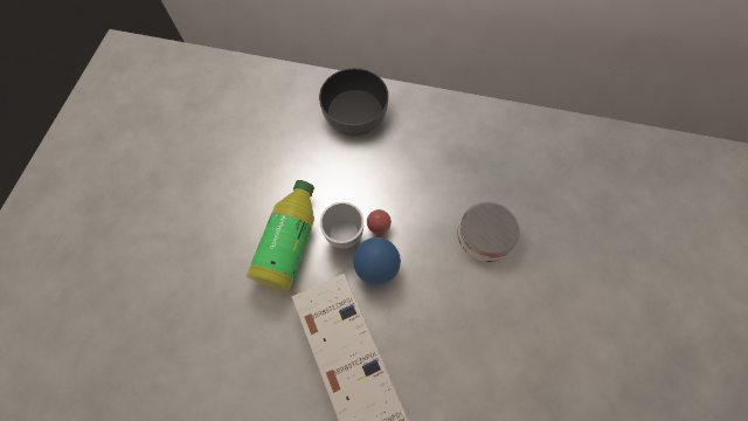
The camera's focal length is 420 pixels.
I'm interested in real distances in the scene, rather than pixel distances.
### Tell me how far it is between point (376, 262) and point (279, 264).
approximately 13.0 centimetres

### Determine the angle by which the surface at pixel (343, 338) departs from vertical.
approximately 90 deg

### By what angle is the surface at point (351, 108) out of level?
approximately 0 deg

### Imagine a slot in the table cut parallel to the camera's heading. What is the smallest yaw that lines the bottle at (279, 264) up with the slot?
approximately 16 deg

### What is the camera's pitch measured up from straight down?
approximately 22 deg

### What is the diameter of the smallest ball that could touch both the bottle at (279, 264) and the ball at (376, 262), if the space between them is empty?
approximately 7.2 centimetres

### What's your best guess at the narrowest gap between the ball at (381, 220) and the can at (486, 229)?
approximately 10.1 centimetres

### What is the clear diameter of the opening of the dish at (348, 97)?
approximately 10.7 centimetres

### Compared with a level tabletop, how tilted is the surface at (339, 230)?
approximately 1 deg

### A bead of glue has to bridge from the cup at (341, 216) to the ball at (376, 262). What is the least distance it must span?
approximately 0.6 centimetres

